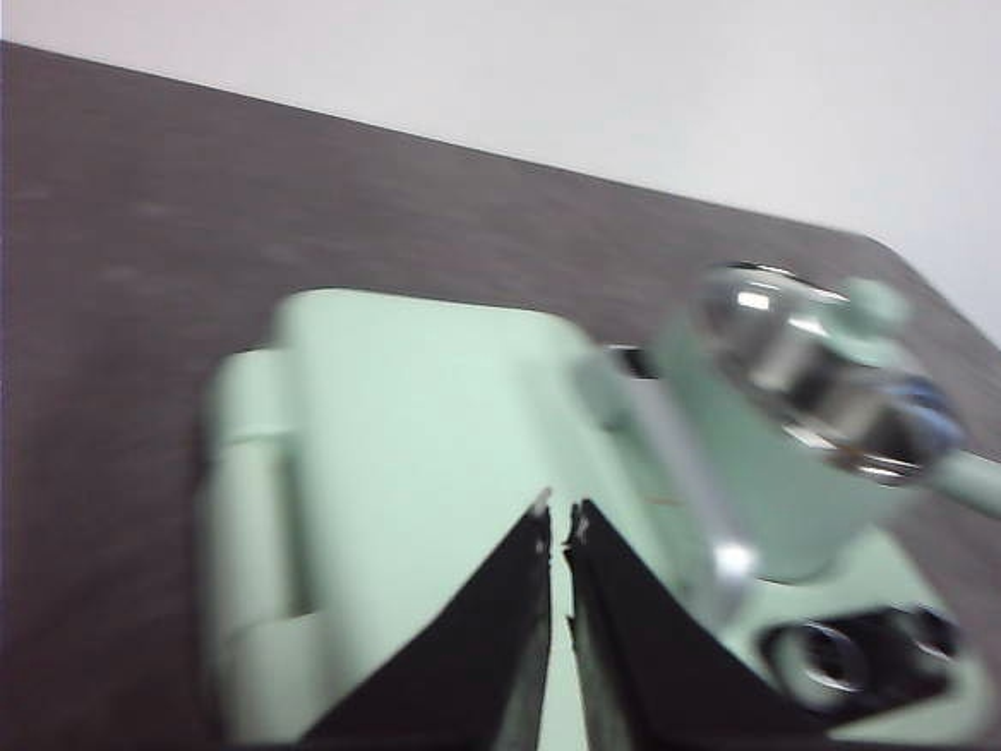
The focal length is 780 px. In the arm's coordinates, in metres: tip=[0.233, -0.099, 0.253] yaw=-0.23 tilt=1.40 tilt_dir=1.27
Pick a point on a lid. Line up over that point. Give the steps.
Lid: at (823, 383)
Spot straight below the gripper: below the image
Error right in the image: about 0.170 m
Error up in the image: about 0.235 m
Image right, in the arm's axes = (cos(yaw), sin(yaw)) = (cos(-0.23), sin(-0.23)) = (0.974, -0.228)
Image up, in the arm's axes = (-sin(yaw), cos(yaw)) = (0.228, 0.974)
Move = error right * image right + error up * image up = 0.170 * (0.974, -0.228) + 0.235 * (0.228, 0.974) = (0.219, 0.190) m
New position = tip + move = (0.233, -0.099) + (0.219, 0.190) = (0.452, 0.091) m
Distance to move = sqrt(0.219^2 + 0.190^2) = 0.290 m
Lined up before the move (within 0.02 m)? 0.290 >= 0.02, so no
